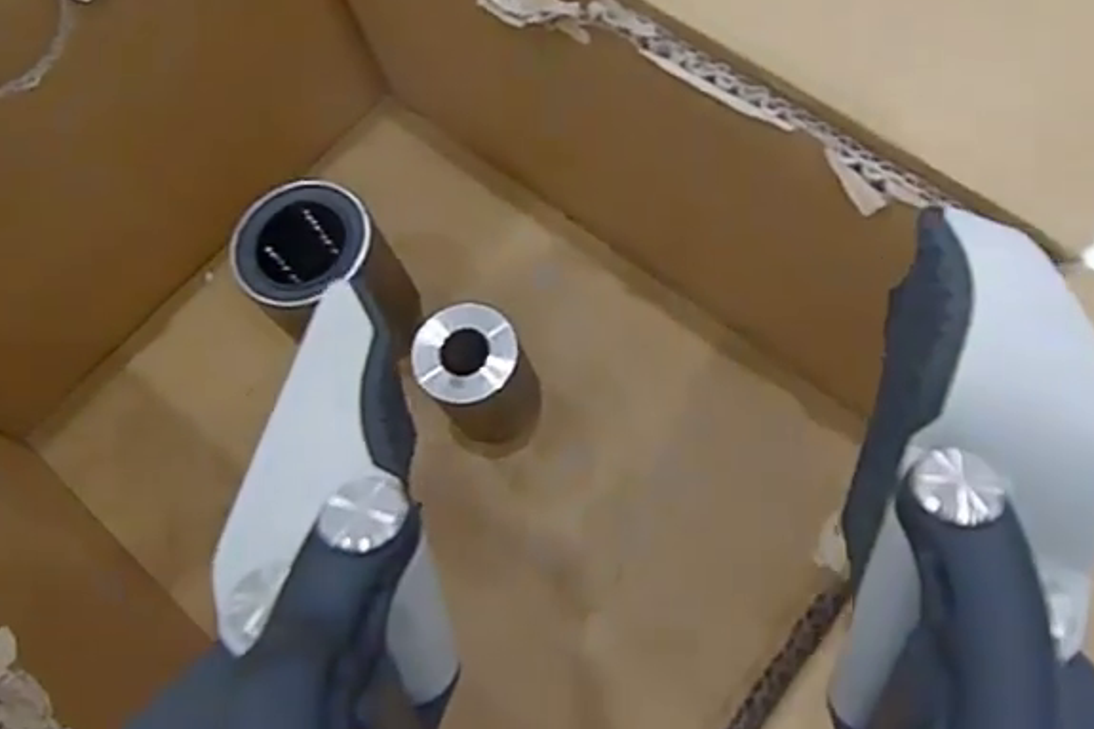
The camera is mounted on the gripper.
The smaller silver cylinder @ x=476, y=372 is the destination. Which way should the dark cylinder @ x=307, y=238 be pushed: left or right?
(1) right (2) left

1

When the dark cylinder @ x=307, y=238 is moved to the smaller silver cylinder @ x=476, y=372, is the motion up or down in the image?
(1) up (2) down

2

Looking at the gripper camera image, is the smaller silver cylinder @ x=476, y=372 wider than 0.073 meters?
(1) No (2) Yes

1

